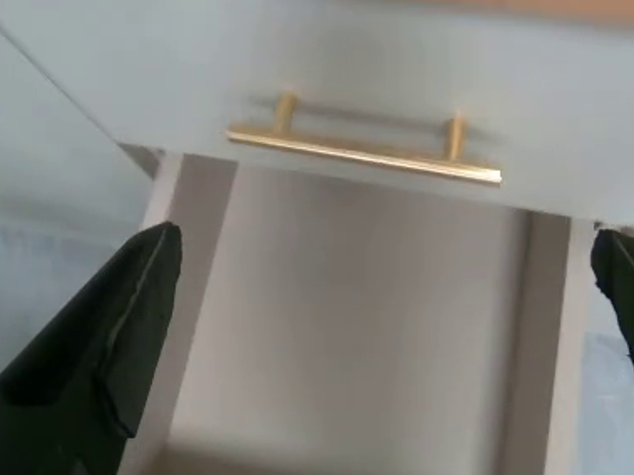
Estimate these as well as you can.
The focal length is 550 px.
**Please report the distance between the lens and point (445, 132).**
299 millimetres.

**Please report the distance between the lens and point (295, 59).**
258 millimetres.

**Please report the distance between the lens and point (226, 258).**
564 millimetres.

